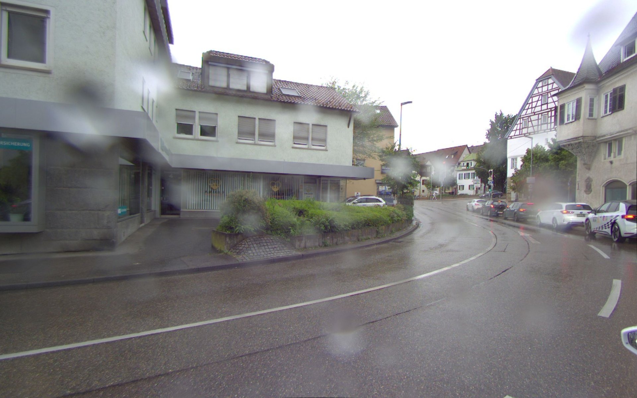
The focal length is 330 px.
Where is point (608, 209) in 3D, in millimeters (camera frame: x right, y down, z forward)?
(11261, 297, 12787)

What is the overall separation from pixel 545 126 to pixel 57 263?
2279 inches

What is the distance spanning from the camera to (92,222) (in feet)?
28.1

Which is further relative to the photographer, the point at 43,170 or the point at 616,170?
the point at 616,170

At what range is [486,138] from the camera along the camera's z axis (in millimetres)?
74388

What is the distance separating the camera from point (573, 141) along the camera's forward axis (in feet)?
76.3

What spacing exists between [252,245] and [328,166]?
11.1 meters

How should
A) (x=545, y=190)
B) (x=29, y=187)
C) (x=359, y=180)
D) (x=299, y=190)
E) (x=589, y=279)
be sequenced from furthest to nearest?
(x=545, y=190), (x=359, y=180), (x=299, y=190), (x=29, y=187), (x=589, y=279)

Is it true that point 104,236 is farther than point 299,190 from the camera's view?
No

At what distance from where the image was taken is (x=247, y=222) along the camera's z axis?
9464 millimetres

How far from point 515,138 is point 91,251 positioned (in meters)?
59.0

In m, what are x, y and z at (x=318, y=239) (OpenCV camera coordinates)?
(-0.07, 1.24, 10.93)

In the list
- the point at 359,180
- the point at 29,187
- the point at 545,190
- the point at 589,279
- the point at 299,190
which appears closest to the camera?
the point at 589,279

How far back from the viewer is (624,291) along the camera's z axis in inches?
459

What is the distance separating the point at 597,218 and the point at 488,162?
65942mm

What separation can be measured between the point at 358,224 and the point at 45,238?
958cm

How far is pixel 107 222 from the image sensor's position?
8649 mm

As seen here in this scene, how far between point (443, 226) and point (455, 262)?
1023 centimetres

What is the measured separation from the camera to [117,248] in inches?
342

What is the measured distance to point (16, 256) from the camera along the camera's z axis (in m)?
4.45

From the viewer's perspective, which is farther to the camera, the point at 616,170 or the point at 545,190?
the point at 545,190

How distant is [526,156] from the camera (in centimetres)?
4222

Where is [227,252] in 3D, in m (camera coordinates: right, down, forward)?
(-2.54, 1.34, 8.90)
